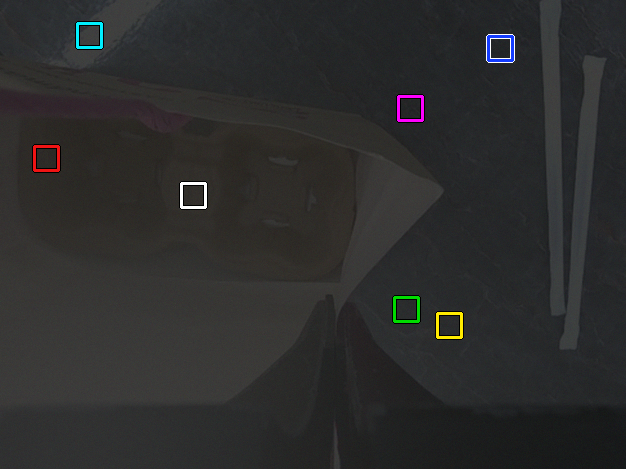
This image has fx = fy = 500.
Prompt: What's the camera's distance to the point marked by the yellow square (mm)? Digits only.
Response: 412

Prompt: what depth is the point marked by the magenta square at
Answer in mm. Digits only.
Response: 358

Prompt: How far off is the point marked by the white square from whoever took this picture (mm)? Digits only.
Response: 339

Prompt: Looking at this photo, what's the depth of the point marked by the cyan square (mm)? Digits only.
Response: 349

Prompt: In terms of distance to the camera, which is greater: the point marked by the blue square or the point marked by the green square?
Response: point marked by the green square

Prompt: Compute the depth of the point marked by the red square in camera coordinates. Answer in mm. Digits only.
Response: 304

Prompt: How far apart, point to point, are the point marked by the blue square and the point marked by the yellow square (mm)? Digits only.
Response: 218

